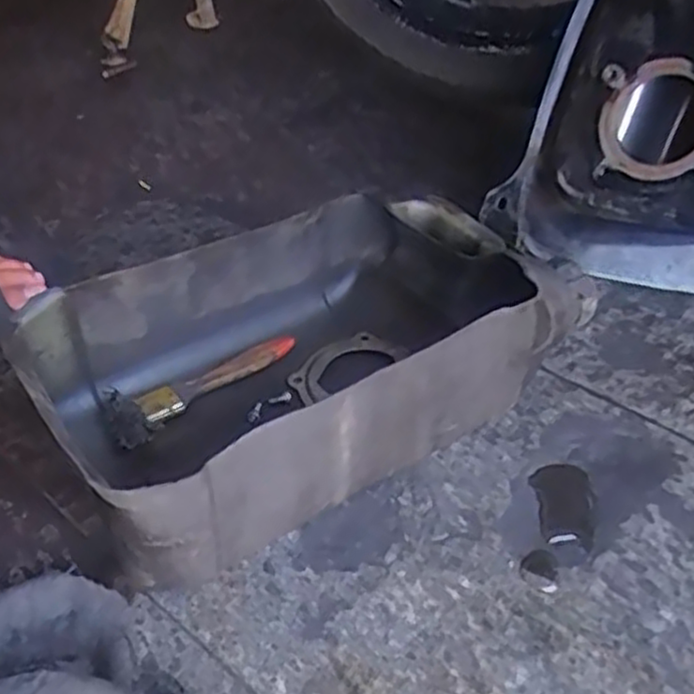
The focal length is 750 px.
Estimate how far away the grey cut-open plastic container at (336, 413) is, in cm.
47.2
